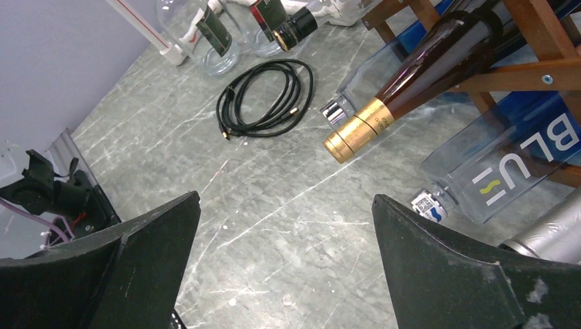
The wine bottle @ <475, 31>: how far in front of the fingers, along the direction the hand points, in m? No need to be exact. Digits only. 0.15
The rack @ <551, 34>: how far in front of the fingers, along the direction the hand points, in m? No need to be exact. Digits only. 0.11
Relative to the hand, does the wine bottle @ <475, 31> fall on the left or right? right
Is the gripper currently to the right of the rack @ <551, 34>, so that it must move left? no
